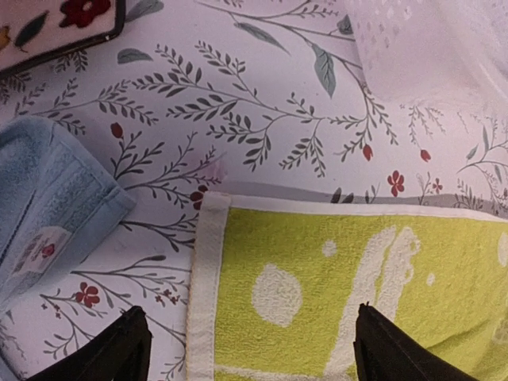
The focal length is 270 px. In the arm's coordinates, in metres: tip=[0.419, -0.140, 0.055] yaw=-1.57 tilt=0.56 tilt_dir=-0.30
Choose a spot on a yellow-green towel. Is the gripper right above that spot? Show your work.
Yellow-green towel: pixel (284, 270)
Where the gripper would land: (235, 288)
Error right in the image: about 0.028 m
Error up in the image: about 0.009 m
Image right, in the arm's axes = (cos(yaw), sin(yaw)) = (cos(-1.57), sin(-1.57)) = (0.001, -1.000)
Image up, in the arm's axes = (-sin(yaw), cos(yaw)) = (1.000, 0.001)
Move = error right * image right + error up * image up = 0.028 * (0.001, -1.000) + 0.009 * (1.000, 0.001) = (0.009, -0.028) m
Target = tip + move = (0.419, -0.140) + (0.009, -0.028) = (0.428, -0.168) m
Distance to move = sqrt(0.009^2 + (-0.028)^2) = 0.029 m
Lined up (within 0.02 m)? 0.029 >= 0.02, so no
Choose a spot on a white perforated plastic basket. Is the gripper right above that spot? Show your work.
White perforated plastic basket: pixel (434, 51)
Where the gripper would land: (235, 288)
Error right in the image: about 0.069 m
Error up in the image: about 0.105 m
Image right, in the arm's axes = (cos(yaw), sin(yaw)) = (cos(-1.57), sin(-1.57)) = (0.001, -1.000)
Image up, in the arm's axes = (-sin(yaw), cos(yaw)) = (1.000, 0.001)
Move = error right * image right + error up * image up = 0.069 * (0.001, -1.000) + 0.105 * (1.000, 0.001) = (0.105, -0.069) m
Target = tip + move = (0.419, -0.140) + (0.105, -0.069) = (0.524, -0.209) m
Distance to move = sqrt(0.105^2 + (-0.069)^2) = 0.126 m
Lined up (within 0.02 m)? 0.126 >= 0.02, so no
